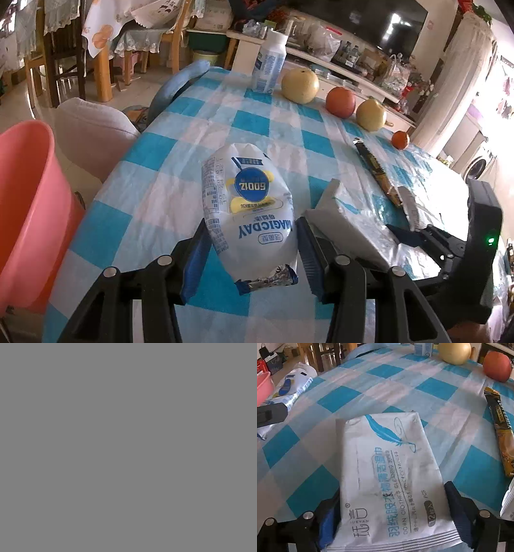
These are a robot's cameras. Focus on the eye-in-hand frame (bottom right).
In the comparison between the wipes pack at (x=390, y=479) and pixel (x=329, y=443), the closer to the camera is the wipes pack at (x=390, y=479).
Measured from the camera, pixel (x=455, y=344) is 24.0 cm away.
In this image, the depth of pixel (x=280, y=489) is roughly 12.6 cm.
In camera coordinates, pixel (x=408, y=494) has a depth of 9.7 cm.
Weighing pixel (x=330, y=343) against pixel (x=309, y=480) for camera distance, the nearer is pixel (x=309, y=480).
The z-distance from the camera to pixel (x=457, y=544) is 8.6 cm.
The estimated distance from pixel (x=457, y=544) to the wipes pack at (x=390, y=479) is 7.5 cm.
